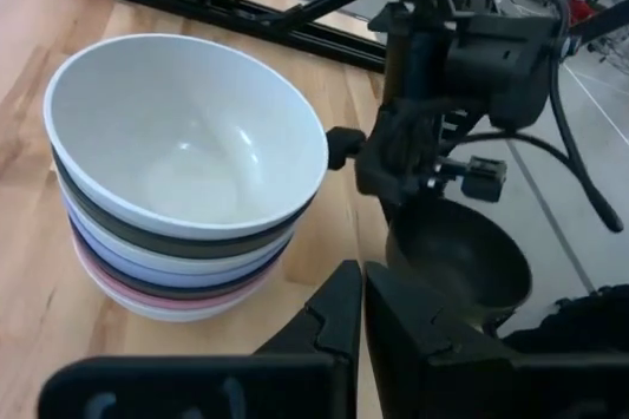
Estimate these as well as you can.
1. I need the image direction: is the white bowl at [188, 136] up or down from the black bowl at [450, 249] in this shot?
Up
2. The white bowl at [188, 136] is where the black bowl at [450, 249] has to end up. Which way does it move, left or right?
Left
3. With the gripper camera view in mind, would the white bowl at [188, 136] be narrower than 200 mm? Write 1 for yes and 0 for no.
1
